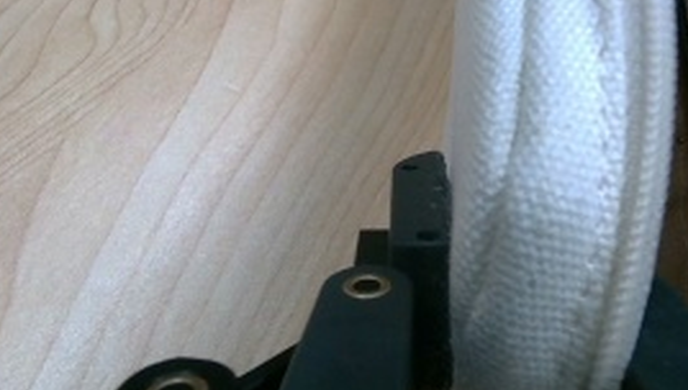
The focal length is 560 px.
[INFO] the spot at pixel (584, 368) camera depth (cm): 7
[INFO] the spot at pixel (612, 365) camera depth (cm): 6
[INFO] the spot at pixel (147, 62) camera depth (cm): 18
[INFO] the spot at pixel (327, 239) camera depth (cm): 15
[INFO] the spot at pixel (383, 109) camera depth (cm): 18
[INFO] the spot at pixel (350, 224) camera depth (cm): 15
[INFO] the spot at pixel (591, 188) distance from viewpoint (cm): 7
